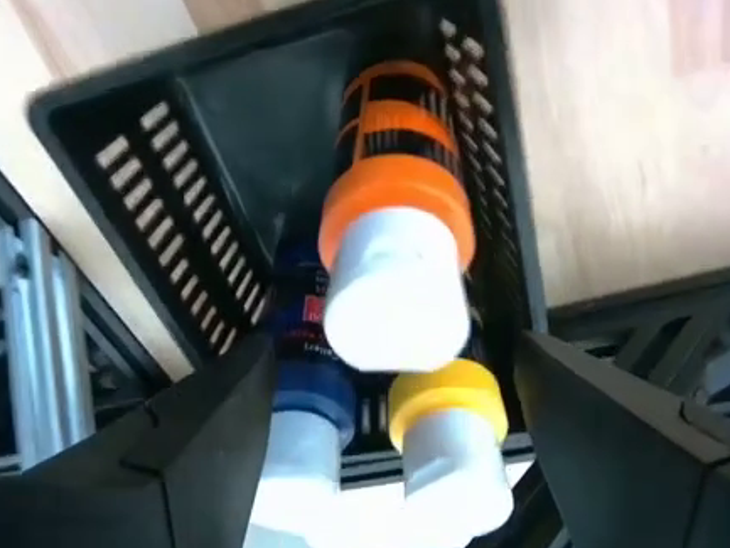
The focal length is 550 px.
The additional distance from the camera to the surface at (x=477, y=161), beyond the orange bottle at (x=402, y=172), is 40 millimeters.
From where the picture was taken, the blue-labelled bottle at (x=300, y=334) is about 169 millimeters away.
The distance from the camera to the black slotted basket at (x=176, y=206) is 172 millimeters.
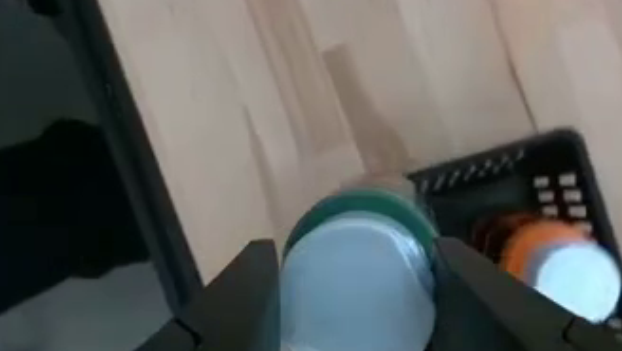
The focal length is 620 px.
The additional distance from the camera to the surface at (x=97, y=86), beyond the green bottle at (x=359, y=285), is 223 millimeters.
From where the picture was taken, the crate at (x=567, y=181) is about 259 millimeters away.
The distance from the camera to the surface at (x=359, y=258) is 95 millimeters.
